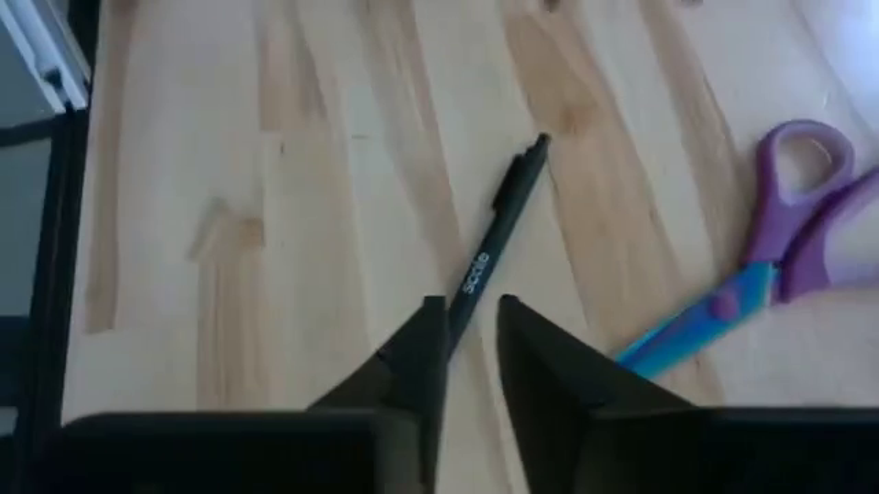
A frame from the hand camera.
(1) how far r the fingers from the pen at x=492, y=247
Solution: 0.082 m
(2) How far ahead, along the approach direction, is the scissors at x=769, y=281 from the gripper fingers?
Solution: 0.063 m
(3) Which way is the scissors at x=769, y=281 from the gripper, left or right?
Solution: Right
